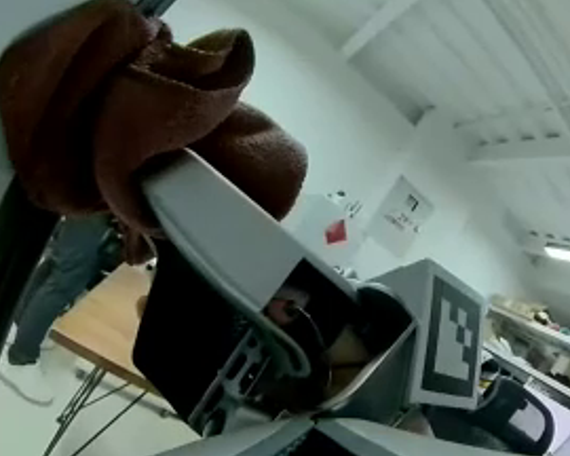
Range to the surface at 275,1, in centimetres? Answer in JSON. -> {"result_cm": 227.8}
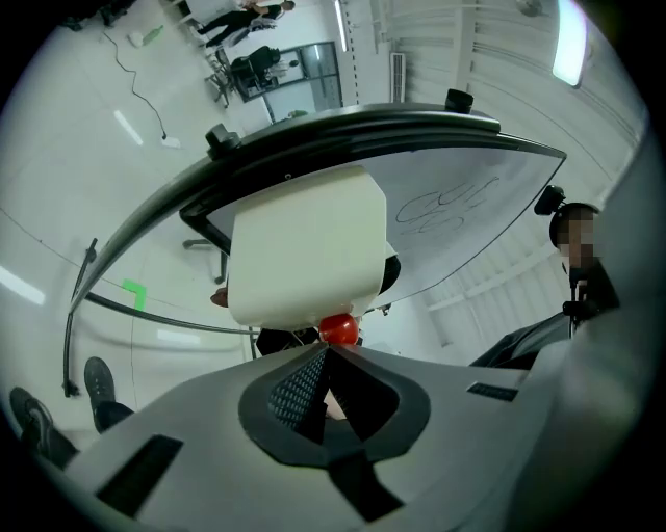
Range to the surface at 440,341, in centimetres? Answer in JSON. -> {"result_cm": 276.6}
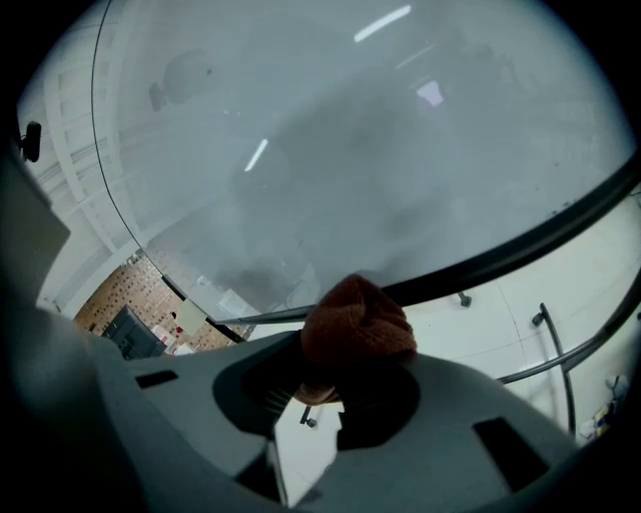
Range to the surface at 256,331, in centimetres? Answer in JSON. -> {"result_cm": 225.1}
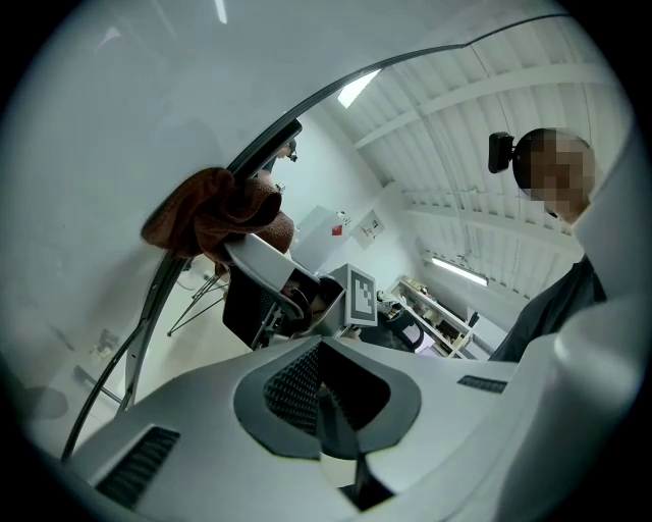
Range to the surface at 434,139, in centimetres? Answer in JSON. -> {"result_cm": 123.4}
